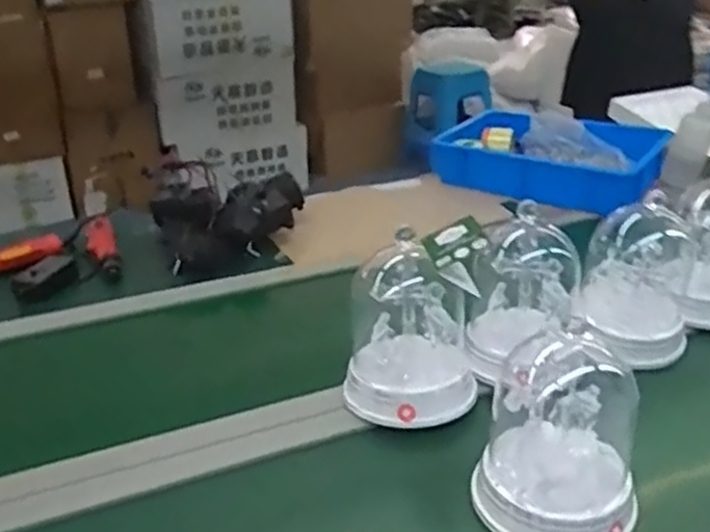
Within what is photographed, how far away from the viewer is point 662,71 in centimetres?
209.0

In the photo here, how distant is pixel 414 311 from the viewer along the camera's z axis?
88.2 centimetres

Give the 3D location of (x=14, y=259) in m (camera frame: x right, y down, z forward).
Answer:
(-0.552, -0.011, 1.219)

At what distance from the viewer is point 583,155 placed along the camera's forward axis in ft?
5.06

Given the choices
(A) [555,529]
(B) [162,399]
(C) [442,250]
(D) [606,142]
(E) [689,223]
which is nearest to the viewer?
(A) [555,529]

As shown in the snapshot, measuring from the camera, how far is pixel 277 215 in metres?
1.27

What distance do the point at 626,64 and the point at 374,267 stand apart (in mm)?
1536

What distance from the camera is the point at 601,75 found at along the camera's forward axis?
6.954ft

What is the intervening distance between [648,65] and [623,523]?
170.6 centimetres

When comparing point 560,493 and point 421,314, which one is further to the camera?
point 421,314

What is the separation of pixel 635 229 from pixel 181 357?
71.5 cm

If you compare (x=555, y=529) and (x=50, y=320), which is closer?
(x=555, y=529)

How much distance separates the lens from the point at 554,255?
0.90m

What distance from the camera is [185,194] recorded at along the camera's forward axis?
124.0 centimetres

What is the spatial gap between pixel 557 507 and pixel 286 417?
32.1cm

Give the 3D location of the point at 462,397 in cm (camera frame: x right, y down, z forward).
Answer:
(12.0, 14.8, 84.7)

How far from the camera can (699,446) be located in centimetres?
120.1

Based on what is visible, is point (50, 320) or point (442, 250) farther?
point (50, 320)

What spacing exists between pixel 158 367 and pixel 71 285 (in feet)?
0.61

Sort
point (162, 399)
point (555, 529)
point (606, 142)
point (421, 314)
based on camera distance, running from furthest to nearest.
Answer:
point (606, 142)
point (162, 399)
point (421, 314)
point (555, 529)

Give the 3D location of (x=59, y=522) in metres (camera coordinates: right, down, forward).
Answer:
(-0.291, 0.253, 0.743)

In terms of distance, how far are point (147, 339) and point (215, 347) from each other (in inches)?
4.47

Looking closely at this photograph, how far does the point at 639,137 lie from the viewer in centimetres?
150.2
